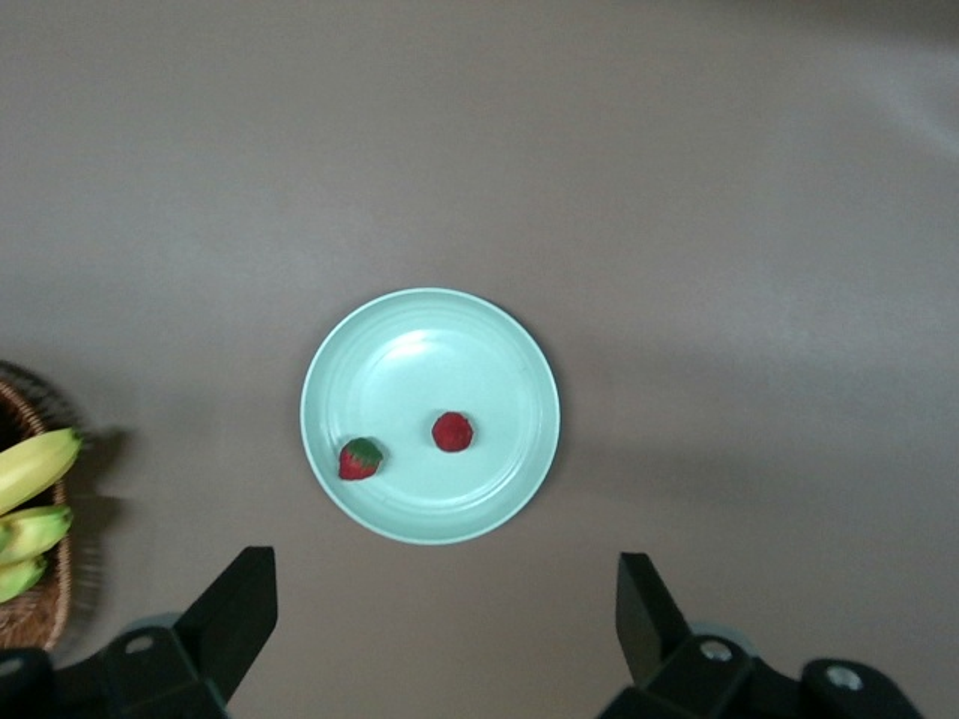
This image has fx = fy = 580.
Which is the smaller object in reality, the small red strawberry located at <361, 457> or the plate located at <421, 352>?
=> small red strawberry
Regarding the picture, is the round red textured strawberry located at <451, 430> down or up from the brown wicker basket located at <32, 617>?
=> up
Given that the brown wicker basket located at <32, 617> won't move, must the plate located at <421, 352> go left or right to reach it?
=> left
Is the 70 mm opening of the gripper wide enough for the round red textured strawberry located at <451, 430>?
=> Yep
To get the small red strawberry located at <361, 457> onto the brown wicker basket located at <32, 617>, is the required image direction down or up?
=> down
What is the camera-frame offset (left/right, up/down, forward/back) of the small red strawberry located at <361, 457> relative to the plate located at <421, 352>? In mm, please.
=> left 45 / down 81 / back 12
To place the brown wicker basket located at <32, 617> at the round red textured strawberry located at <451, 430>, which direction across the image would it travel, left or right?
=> right
